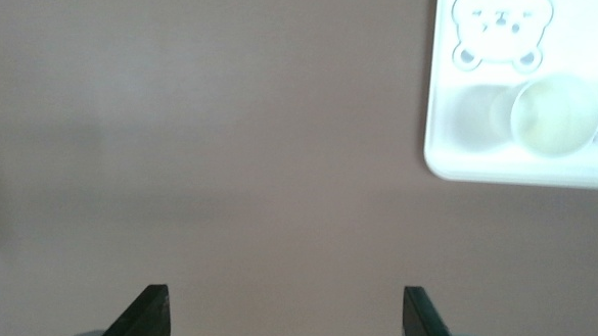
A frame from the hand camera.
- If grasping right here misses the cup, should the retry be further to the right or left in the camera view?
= right
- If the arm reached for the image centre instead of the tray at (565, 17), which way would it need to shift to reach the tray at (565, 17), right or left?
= right
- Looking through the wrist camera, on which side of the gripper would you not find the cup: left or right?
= left
